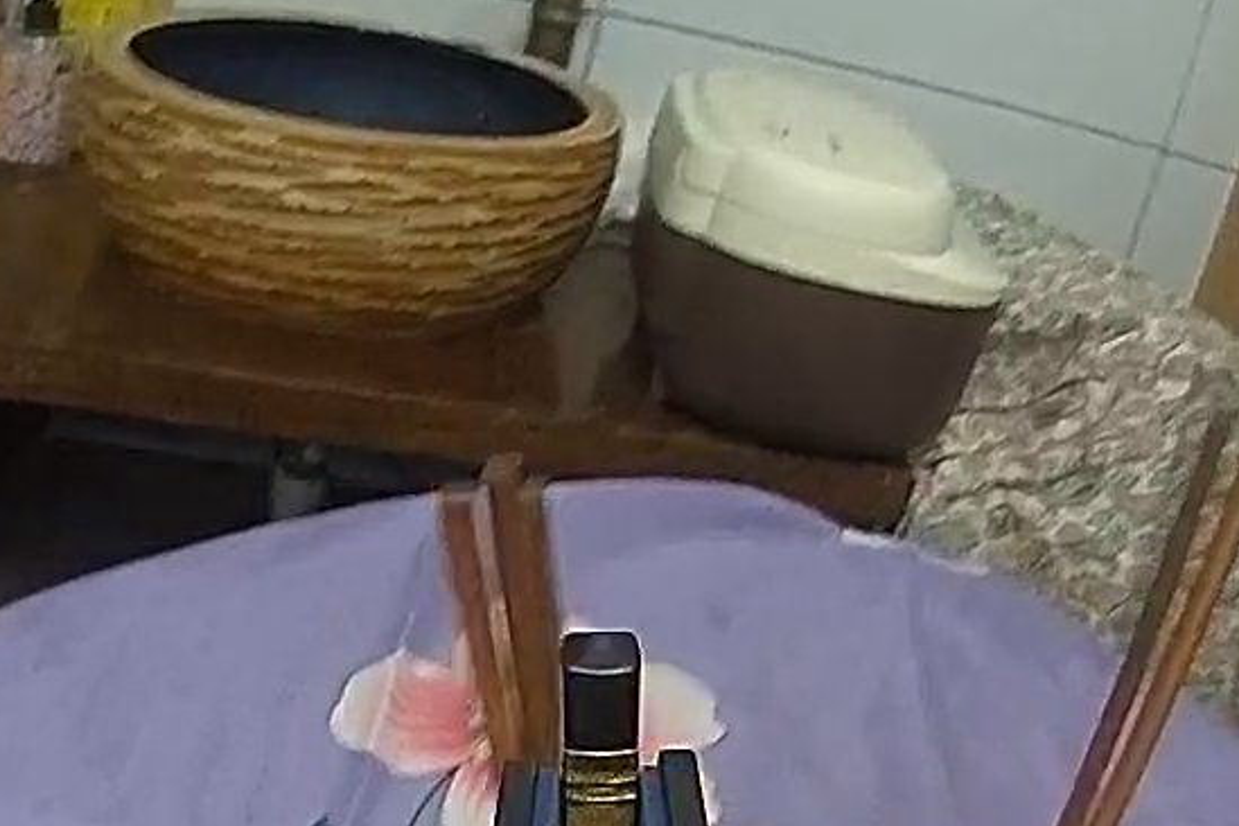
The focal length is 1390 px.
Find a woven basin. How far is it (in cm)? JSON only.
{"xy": [287, 168], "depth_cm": 78.6}
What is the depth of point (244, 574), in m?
0.605
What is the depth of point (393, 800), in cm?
50.1
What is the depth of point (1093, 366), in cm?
92.0
